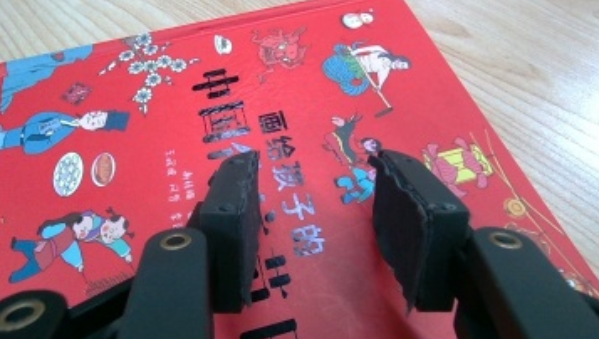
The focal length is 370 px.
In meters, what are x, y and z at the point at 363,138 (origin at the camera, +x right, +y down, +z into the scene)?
(0.022, -0.011, 0.126)

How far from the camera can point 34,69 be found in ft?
0.483

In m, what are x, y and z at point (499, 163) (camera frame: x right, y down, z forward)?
(0.065, -0.002, 0.121)

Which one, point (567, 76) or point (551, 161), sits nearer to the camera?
point (551, 161)

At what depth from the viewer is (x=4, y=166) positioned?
0.404 ft

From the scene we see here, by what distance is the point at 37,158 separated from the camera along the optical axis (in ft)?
0.409

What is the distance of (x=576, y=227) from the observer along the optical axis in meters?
0.121

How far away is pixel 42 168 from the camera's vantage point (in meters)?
0.123

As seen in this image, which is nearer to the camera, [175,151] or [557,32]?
[175,151]

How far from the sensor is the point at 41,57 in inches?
5.94

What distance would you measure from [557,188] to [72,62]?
0.633 ft

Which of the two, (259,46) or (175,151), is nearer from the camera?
(175,151)

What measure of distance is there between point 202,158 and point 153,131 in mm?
23

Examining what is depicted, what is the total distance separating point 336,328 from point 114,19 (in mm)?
177

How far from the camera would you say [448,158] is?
122mm

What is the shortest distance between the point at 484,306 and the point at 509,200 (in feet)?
0.209

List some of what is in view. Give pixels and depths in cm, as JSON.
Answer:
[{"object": "cover", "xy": [185, 126], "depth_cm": 13.0}]

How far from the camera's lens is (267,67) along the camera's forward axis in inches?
5.68
